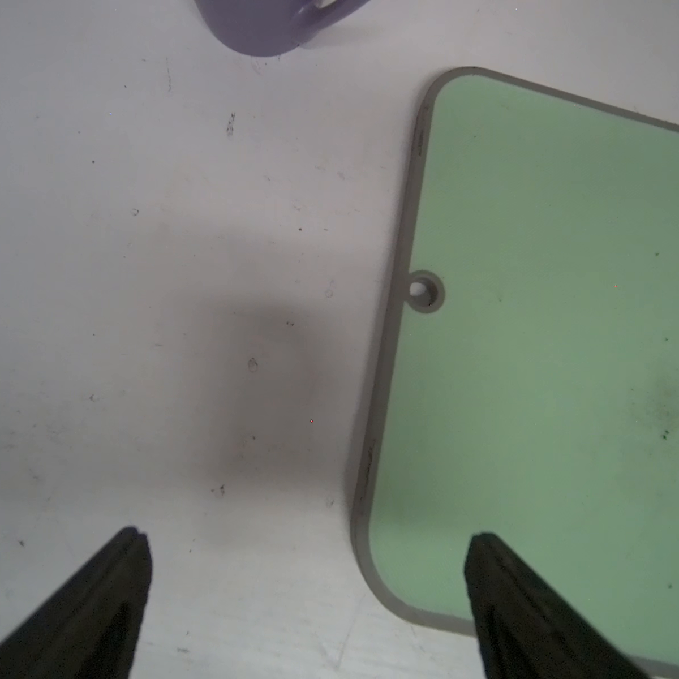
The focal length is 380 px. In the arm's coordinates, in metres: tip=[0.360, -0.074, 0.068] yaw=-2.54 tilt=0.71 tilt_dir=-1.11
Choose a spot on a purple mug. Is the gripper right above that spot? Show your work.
Purple mug: at (259, 26)
Where the gripper would land: (297, 505)
Error right in the image: about -0.019 m
Error up in the image: about 0.196 m
Image right, in the arm's axes = (cos(yaw), sin(yaw)) = (cos(-2.54), sin(-2.54)) = (-0.824, -0.566)
Image up, in the arm's axes = (-sin(yaw), cos(yaw)) = (0.566, -0.824)
Move = error right * image right + error up * image up = -0.019 * (-0.824, -0.566) + 0.196 * (0.566, -0.824) = (0.127, -0.151) m
Goal = tip + move = (0.360, -0.074) + (0.127, -0.151) = (0.487, -0.225) m
Length of the move = sqrt(0.127^2 + (-0.151)^2) = 0.197 m
Lined up (within 0.02 m)? 0.197 >= 0.02, so no
